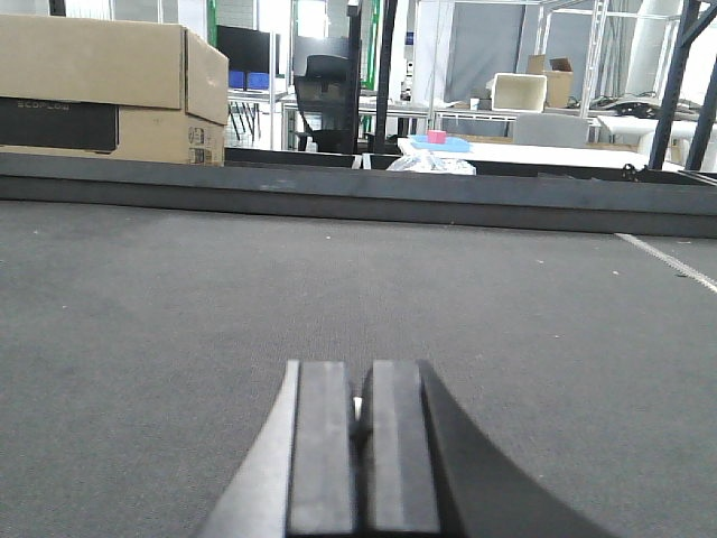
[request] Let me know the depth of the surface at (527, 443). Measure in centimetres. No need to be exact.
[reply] 38 cm
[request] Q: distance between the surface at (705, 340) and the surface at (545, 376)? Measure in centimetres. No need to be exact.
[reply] 20 cm
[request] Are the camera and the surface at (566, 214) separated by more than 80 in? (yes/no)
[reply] No
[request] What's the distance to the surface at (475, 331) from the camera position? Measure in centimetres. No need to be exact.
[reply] 54 cm
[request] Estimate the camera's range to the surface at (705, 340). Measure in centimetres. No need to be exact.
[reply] 54 cm
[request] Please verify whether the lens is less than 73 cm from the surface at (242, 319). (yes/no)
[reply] Yes
